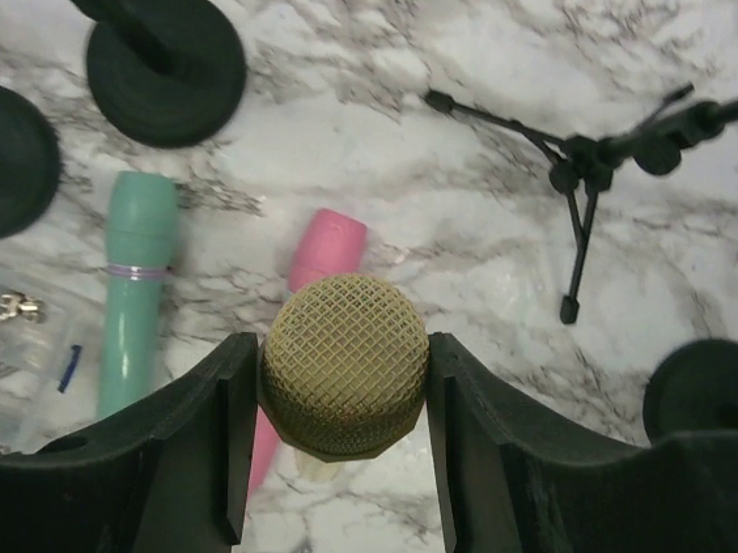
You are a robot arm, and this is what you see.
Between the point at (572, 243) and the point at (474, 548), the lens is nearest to the point at (474, 548).
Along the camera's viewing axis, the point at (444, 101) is 36.2cm out.
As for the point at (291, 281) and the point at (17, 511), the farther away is the point at (291, 281).
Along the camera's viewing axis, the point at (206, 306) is 37.5cm out.
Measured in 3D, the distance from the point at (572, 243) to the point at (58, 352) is 38.9cm.
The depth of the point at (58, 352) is 36.8cm.
